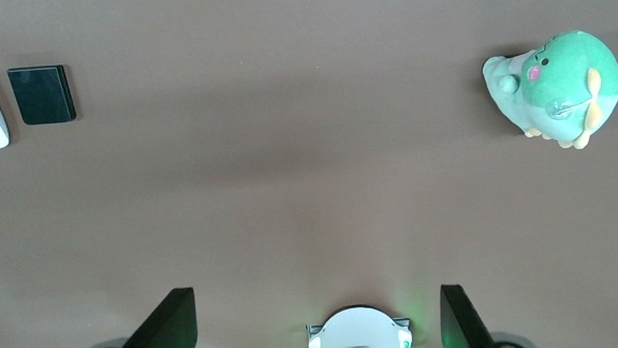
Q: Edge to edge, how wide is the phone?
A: About 8.0 centimeters
